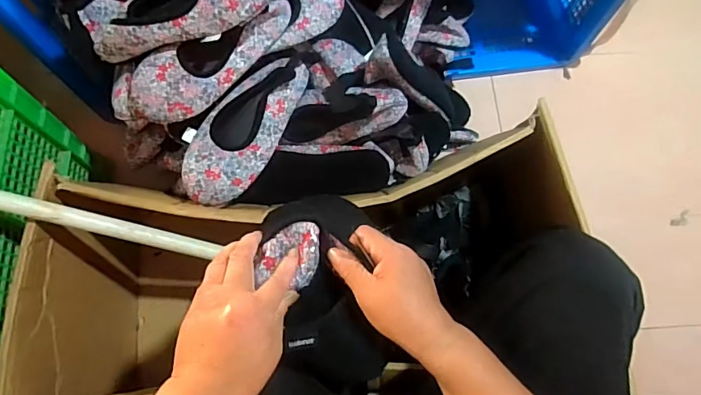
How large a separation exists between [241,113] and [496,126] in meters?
0.58

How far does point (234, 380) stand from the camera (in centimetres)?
36.1

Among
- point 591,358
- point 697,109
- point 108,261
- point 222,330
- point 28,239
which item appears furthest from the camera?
point 697,109

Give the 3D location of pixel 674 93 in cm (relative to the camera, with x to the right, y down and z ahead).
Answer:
(77.5, -24.8, 112.6)

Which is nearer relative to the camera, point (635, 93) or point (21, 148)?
point (21, 148)

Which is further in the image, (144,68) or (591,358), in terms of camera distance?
(144,68)

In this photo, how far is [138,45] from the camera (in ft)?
2.04

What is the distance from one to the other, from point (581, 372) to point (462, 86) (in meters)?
0.72

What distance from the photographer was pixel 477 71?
3.456 feet

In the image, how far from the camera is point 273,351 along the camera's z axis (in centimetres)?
38.9

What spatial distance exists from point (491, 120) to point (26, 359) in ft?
3.00

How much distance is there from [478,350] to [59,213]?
0.54 m

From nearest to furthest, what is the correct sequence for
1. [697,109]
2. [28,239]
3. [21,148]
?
1. [28,239]
2. [21,148]
3. [697,109]

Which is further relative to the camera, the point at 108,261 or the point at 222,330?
the point at 108,261

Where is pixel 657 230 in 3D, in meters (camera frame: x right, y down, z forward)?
(0.764, 0.083, 1.171)

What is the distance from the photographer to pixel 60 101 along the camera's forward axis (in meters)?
1.21

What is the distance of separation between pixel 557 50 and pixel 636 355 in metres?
0.78

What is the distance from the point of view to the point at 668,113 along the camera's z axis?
1.14m

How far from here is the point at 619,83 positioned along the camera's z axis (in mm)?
1229

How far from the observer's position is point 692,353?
1096mm

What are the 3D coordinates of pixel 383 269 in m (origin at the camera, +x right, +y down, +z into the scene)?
(0.028, 0.063, 0.410)

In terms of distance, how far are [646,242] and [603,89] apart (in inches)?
16.31

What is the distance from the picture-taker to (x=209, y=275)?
409 mm
